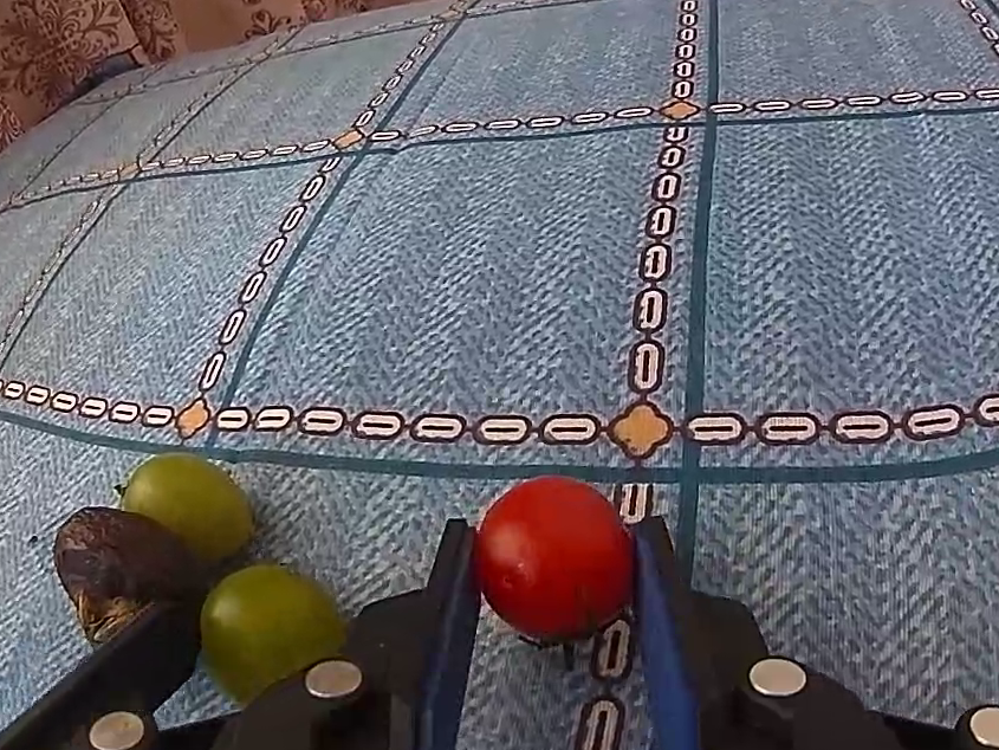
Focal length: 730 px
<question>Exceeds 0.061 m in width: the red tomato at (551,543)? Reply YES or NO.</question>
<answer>NO.</answer>
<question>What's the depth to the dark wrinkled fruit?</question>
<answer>The dark wrinkled fruit is at a depth of 0.12 m.</answer>
